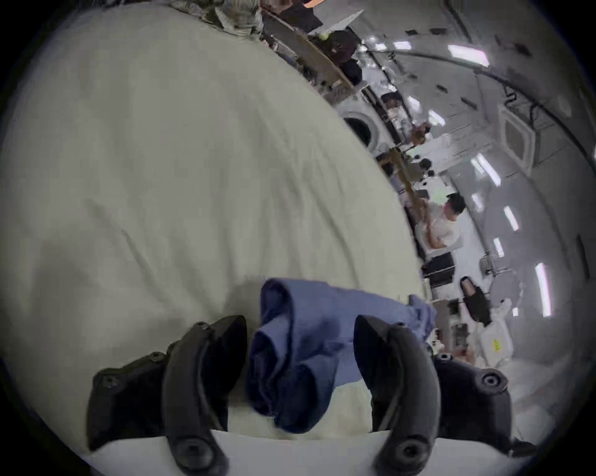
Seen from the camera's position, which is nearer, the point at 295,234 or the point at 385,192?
the point at 295,234

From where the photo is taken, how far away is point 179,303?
67mm

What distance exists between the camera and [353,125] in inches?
45.54

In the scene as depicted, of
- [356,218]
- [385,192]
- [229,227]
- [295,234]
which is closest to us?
[229,227]

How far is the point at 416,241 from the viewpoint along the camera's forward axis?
1.558 m

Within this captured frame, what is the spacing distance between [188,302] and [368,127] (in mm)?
1517

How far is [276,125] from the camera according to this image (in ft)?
0.622

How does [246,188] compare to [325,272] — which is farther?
[325,272]

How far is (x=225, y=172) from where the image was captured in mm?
112

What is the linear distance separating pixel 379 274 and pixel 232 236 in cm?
27.4

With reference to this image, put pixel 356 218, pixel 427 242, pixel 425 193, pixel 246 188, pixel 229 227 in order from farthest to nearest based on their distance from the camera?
pixel 425 193 → pixel 427 242 → pixel 356 218 → pixel 246 188 → pixel 229 227

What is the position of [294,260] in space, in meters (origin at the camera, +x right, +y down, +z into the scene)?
(-0.003, 0.017, 0.137)

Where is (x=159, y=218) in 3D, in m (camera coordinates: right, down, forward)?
(-0.069, -0.010, 0.070)

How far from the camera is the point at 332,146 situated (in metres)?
0.341

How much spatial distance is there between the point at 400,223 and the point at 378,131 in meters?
0.888

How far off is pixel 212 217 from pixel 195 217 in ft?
0.036

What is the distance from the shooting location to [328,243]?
0.610 ft

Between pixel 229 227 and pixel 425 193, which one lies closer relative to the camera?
pixel 229 227

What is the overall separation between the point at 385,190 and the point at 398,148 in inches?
37.84

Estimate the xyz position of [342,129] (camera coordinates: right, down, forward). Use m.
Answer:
(0.162, -0.407, 0.563)

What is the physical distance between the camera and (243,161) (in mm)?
129

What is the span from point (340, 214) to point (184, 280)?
0.207 meters

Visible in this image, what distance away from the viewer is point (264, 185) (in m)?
0.139
